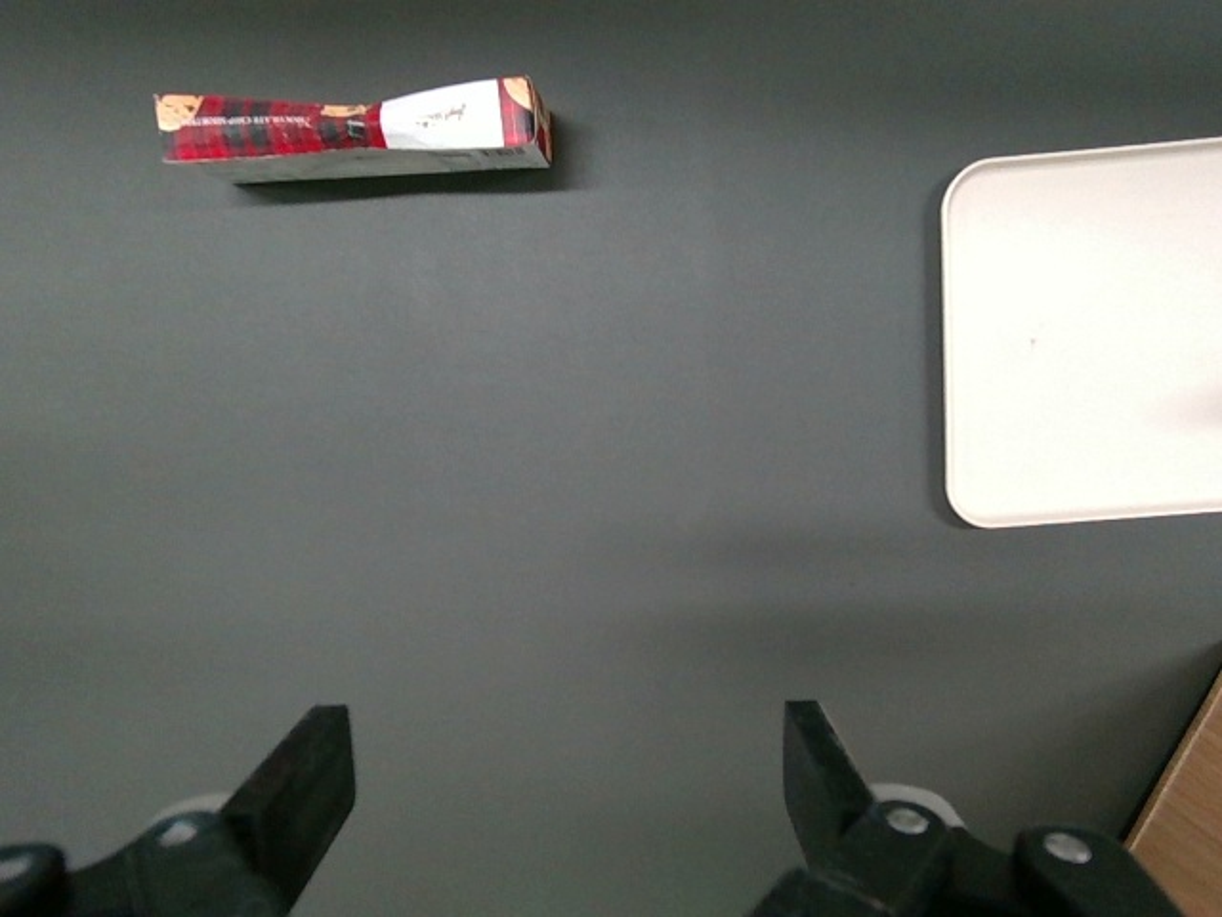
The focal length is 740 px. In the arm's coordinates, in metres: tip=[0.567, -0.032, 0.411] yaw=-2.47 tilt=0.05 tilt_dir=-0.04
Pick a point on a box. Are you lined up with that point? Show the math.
Box: at (354, 130)
Where the gripper would land: (618, 467)
Error right in the picture ≈ -0.156 m
Error up in the picture ≈ 0.220 m
Picture right, in the arm's axes = (cos(yaw), sin(yaw)) = (cos(-2.47), sin(-2.47)) = (-0.783, -0.622)
Picture up, in the arm's axes = (-sin(yaw), cos(yaw)) = (0.622, -0.783)
Move = error right · picture right + error up · picture up = -0.156 · (-0.783, -0.622) + 0.220 · (0.622, -0.783) = (0.259, -0.075) m
New position = tip + move = (0.567, -0.032) + (0.259, -0.075) = (0.826, -0.107) m
Length of the move = √(0.259² + (-0.075)²) = 0.270 m
Lined up (within 0.02 m)? 0.270 ≥ 0.02, so no
